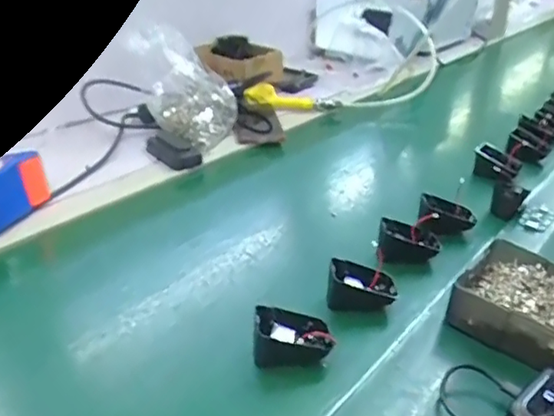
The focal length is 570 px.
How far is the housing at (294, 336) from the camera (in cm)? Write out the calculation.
Edge pixels: (253, 341), (335, 341)
Real size ~ 7.1 cm
Size in the image = 335 - 253 = 82 px
Distance from the camera = focal length * real size / size in the image = 570 * 7.1 / 82 = 49.4 cm
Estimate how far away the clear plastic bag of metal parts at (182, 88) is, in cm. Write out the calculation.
Edge pixels: (130, 35), (225, 138)
Real size ~ 23.0 cm
Size in the image = sqrt((225 - 130)**2 + (138 - 35)**2) = 140 px
Distance from the camera = focal length * real size / size in the image = 570 * 23.0 / 140 = 93.6 cm
